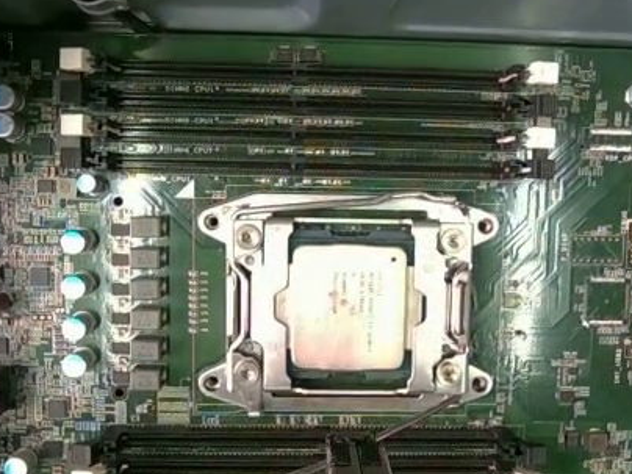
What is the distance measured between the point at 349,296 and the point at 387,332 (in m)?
0.018

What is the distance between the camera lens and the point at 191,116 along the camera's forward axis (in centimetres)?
21.4

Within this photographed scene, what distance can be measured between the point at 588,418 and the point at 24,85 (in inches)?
9.18

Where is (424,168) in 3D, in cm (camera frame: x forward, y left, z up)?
(21.4, -3.8, 2.4)

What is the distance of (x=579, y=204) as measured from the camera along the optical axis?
22.0cm

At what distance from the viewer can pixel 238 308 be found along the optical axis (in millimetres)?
216

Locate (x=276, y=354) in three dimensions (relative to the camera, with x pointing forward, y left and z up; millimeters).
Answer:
(212, 14, -40)

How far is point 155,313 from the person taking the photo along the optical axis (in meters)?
0.211

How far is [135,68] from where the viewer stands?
0.692ft

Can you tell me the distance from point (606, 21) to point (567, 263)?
0.082 metres

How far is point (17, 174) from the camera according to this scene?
0.704 feet

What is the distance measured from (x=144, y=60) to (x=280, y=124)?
2.00 inches

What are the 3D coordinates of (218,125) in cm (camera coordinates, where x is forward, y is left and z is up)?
(21.3, 3.3, 3.8)

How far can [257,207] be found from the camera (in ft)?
0.699

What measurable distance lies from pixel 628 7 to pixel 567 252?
0.273 ft

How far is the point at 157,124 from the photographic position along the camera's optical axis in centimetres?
21.2

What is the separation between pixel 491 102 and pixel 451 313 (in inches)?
2.92

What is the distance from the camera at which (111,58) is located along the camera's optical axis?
20.7 cm
